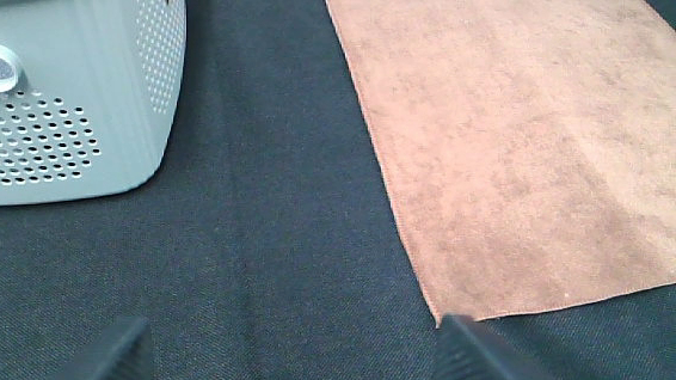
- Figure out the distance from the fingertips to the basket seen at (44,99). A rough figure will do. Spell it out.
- thirty-two centimetres
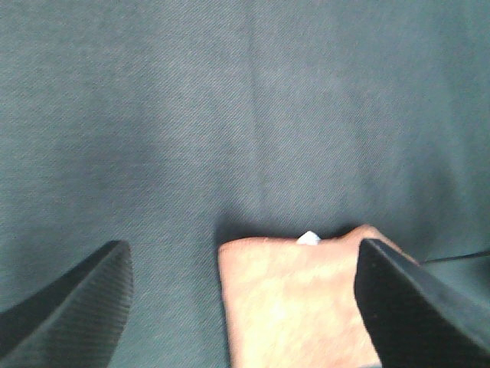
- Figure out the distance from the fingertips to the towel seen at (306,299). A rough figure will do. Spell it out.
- twenty-one centimetres
